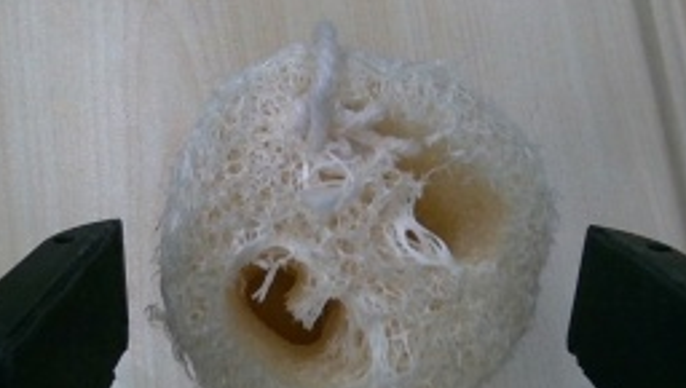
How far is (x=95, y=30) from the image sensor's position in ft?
0.55

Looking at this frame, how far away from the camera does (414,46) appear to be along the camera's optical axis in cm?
17.3

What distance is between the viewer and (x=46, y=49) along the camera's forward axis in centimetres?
16.7

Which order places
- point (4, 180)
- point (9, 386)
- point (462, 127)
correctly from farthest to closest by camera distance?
1. point (4, 180)
2. point (462, 127)
3. point (9, 386)

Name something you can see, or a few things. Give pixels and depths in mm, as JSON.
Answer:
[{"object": "pale round loofah sponge", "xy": [355, 250], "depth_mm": 87}]

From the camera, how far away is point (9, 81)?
0.17 meters

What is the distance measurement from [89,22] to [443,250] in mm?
134

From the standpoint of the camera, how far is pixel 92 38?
6.62 inches

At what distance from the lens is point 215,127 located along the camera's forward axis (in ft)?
0.28

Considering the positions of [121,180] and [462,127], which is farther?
[121,180]

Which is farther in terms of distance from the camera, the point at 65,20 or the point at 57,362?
the point at 65,20

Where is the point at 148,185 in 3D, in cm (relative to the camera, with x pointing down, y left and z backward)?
(-0.2, 5.6, -16.4)

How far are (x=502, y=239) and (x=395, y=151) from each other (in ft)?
0.07

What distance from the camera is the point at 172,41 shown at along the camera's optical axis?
0.17 metres

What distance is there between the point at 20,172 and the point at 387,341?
0.13 metres

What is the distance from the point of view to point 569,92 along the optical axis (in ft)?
0.57

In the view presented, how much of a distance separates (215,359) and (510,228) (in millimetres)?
49

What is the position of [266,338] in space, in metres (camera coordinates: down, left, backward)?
(0.023, 0.012, -0.090)
